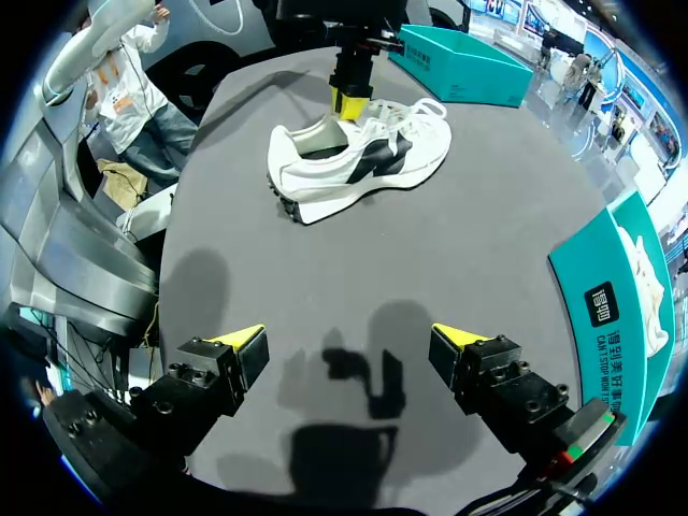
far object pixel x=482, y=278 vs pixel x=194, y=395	pixel x=482, y=278
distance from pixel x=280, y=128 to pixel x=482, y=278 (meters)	0.30
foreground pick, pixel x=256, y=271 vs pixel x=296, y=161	pixel x=296, y=161
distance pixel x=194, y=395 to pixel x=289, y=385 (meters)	0.20
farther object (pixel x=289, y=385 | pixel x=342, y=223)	pixel x=342, y=223
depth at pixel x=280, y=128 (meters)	0.23
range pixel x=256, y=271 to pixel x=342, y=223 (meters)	0.13
